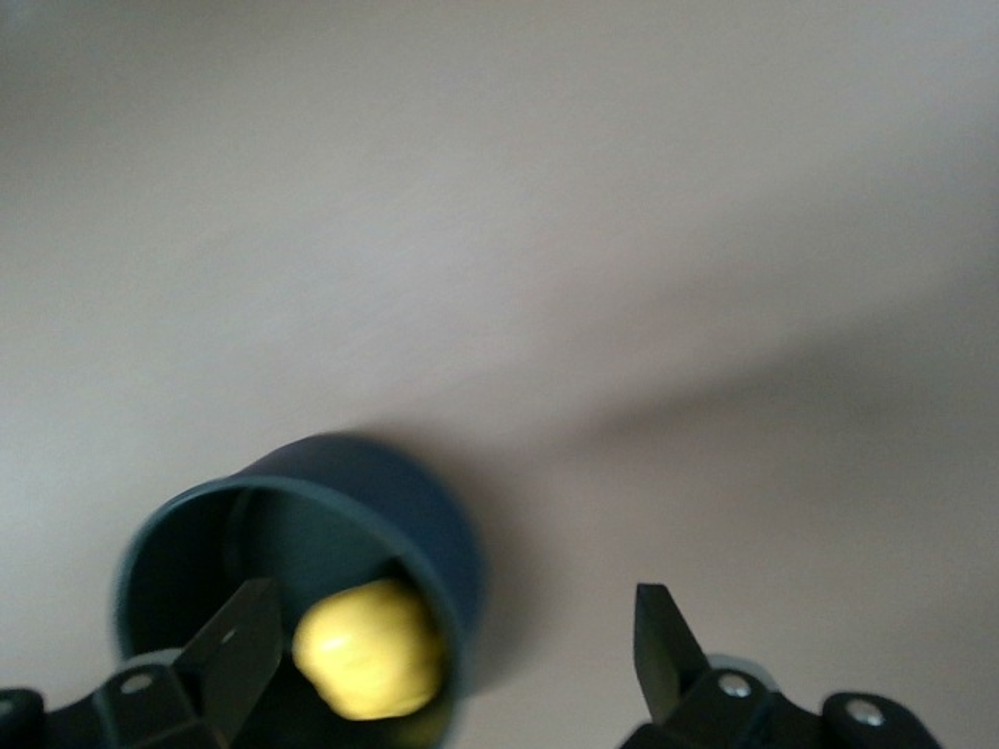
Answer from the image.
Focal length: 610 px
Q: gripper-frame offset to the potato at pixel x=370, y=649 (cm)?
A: 5.0 cm left, 8.1 cm down and 10.9 cm forward to reach the potato at pixel x=370, y=649.
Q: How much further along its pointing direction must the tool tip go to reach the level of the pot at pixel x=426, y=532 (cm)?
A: Around 11.3 cm to go.
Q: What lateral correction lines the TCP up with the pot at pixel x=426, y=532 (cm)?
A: 2.3 cm left, approximately.
